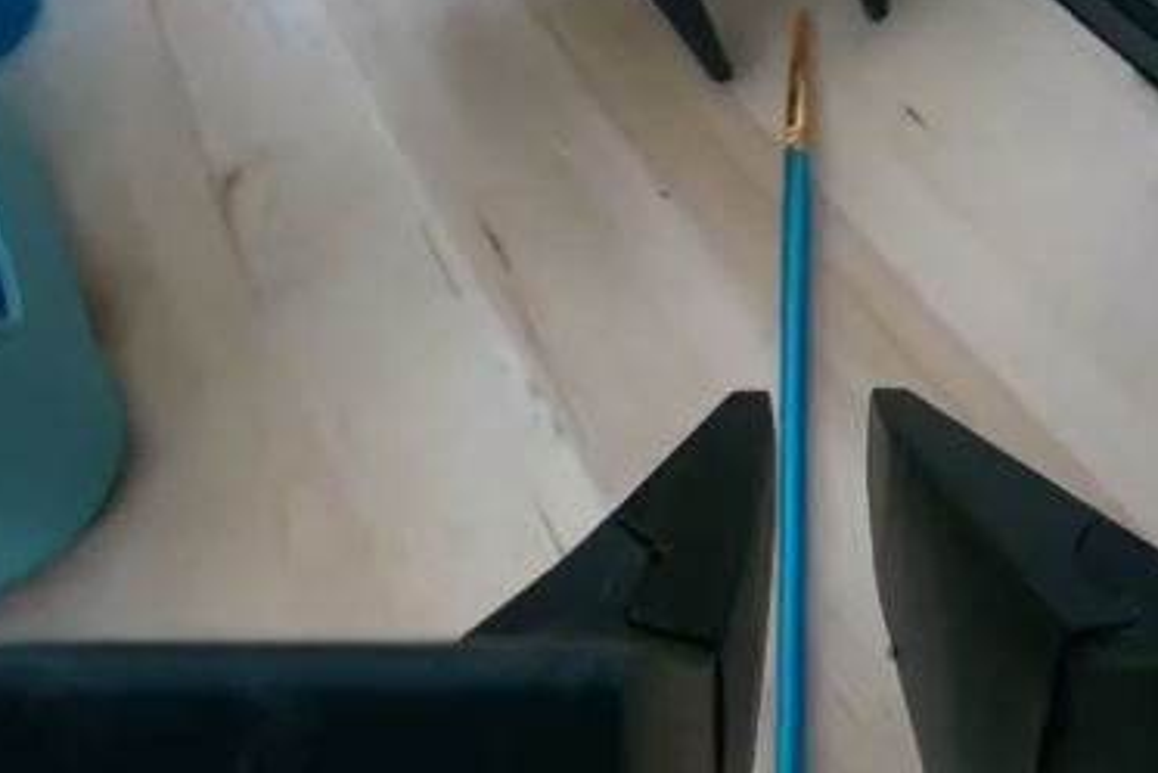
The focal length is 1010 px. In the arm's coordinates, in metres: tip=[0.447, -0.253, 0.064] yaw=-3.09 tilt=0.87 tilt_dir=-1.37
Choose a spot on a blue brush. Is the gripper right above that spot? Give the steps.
Blue brush: at (790, 355)
Spot straight below the gripper: (871, 572)
Gap right in the image ~ -0.013 m
Gap up in the image ~ 0.042 m
Image right, in the arm's axes = (cos(yaw), sin(yaw)) = (cos(-3.09), sin(-3.09)) = (-0.999, -0.052)
Image up, in the arm's axes = (-sin(yaw), cos(yaw)) = (0.052, -0.999)
Move = gap right * image right + gap up * image up = -0.013 * (-0.999, -0.052) + 0.042 * (0.052, -0.999) = (0.015, -0.041) m
Target = tip + move = (0.447, -0.253) + (0.015, -0.041) = (0.462, -0.294) m
Length of the move = sqrt(0.015**2 + (-0.041)**2) = 0.044 m
Lined up (within 0.02 m)? 0.044 >= 0.02, so no
